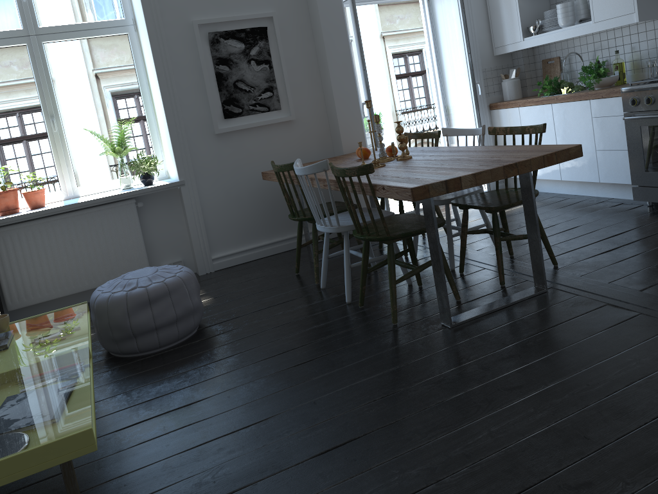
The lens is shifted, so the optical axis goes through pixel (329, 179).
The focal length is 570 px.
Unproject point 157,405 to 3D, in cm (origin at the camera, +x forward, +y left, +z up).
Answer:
(243, 74, -97)

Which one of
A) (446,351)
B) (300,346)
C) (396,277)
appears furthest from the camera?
(396,277)

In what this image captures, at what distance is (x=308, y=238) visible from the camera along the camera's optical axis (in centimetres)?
424

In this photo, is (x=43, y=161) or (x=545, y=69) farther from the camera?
(x=545, y=69)

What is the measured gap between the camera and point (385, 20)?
14.5 metres

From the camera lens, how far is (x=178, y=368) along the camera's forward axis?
2.78 metres

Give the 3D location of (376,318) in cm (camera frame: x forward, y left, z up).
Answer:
(296, -25, -73)

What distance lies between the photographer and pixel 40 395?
27.6 feet

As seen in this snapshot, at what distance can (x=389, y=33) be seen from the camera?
14.4m

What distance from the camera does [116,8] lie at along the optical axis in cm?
463

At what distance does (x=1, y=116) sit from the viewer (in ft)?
14.2

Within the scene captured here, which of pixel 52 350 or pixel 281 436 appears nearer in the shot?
pixel 281 436

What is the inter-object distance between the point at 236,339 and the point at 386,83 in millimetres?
12074

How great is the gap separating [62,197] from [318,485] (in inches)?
141

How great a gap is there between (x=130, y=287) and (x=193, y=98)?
184 cm

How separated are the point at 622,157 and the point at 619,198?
377 millimetres

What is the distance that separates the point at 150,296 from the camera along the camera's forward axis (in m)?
2.99

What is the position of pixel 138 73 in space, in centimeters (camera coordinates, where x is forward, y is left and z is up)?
(471, 158, 88)

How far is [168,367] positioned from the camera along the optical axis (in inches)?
111

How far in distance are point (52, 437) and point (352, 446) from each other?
325 inches

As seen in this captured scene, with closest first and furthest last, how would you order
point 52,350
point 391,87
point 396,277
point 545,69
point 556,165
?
point 396,277, point 556,165, point 545,69, point 52,350, point 391,87

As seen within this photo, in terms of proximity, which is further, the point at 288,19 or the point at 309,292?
the point at 288,19

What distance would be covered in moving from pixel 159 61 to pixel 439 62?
1414 centimetres
